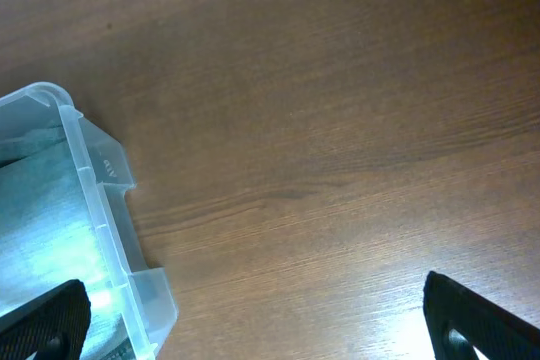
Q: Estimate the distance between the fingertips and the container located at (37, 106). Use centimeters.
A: around 30cm
